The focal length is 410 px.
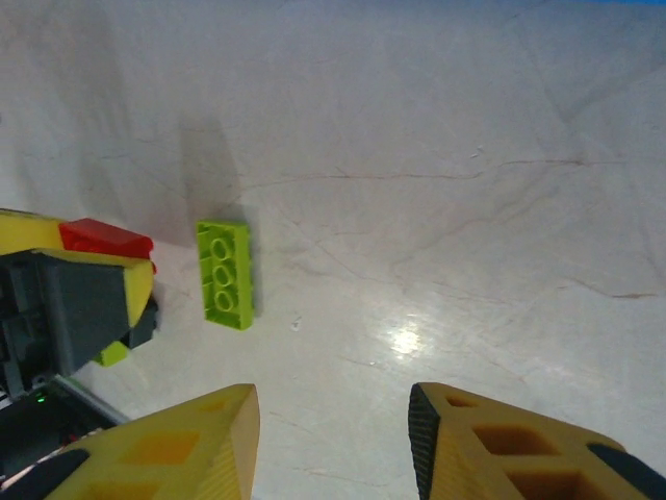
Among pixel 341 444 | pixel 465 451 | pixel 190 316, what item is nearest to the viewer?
pixel 465 451

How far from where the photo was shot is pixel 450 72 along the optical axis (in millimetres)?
163

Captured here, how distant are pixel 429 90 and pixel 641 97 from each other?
0.073 m

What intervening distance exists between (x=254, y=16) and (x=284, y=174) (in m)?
0.079

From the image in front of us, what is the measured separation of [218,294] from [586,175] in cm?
19.5

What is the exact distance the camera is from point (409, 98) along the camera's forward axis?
17.4 centimetres

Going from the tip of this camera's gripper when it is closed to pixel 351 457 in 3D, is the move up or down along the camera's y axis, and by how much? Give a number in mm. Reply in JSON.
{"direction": "down", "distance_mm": 88}

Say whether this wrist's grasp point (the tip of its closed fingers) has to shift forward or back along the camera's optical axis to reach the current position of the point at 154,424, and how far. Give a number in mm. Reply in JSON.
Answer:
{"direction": "back", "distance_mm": 22}

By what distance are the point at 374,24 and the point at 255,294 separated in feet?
0.514

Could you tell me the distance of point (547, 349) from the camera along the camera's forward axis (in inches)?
6.74

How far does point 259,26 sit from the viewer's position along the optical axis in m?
0.201

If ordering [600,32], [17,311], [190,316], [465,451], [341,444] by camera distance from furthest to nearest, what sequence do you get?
[190,316] > [341,444] > [17,311] > [600,32] > [465,451]

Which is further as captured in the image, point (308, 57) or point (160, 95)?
point (160, 95)

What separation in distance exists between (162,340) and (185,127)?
0.524 ft

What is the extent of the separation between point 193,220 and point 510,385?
0.658 feet

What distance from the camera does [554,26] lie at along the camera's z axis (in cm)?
14.3

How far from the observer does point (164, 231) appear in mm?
274

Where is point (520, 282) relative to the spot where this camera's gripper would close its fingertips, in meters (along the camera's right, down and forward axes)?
(0.079, -0.022, 0.077)

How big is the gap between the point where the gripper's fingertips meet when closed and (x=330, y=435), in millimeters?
171

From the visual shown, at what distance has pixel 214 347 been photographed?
0.279 meters

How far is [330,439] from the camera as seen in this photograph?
247mm

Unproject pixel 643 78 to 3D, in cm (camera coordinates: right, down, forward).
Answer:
(10.5, -5.7, 13.5)

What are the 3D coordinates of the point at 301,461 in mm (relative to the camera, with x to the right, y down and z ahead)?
(-17, 137, 265)

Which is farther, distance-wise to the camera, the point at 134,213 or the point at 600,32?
the point at 134,213

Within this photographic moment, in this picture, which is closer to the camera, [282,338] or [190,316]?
[282,338]

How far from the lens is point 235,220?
240mm

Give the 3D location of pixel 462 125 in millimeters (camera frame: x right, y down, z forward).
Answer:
(55, -51, 166)
